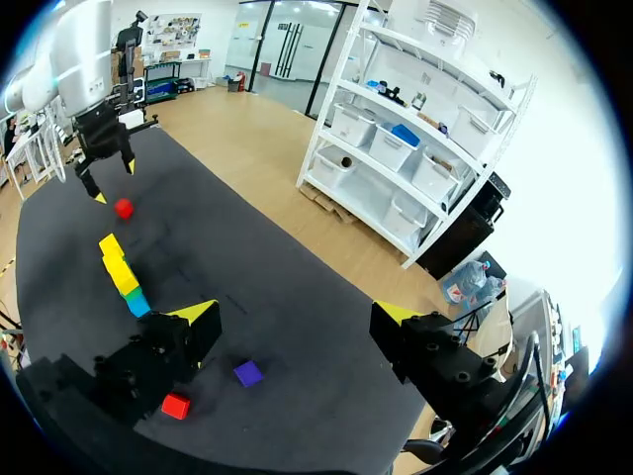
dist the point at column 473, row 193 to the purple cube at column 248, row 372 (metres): 1.35
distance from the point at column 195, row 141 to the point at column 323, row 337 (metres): 2.19
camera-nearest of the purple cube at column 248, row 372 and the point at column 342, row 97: purple cube at column 248, row 372
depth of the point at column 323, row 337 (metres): 0.32
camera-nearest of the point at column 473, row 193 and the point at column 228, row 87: point at column 473, row 193
